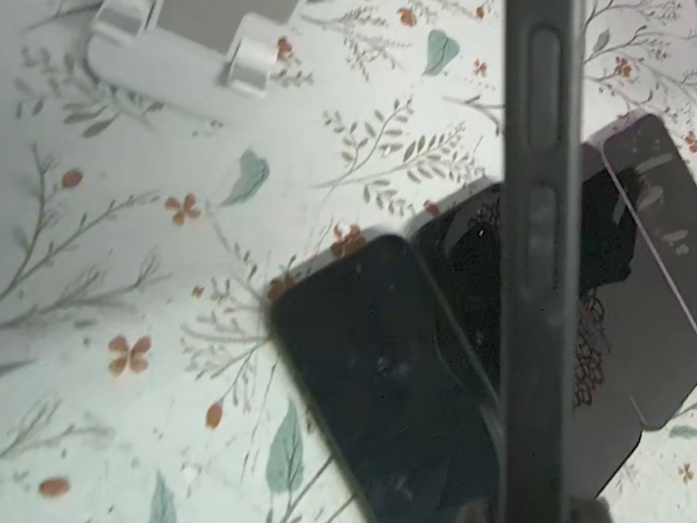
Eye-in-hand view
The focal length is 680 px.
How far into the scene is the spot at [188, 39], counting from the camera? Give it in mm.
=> Approximately 305 mm.
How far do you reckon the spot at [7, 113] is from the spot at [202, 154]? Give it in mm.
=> Best guess: 66 mm.
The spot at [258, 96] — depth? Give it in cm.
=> Maybe 31 cm.
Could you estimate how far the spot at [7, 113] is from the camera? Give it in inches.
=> The depth is 11 in.
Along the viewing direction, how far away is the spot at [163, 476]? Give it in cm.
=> 28 cm.
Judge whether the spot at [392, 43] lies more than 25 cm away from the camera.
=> yes
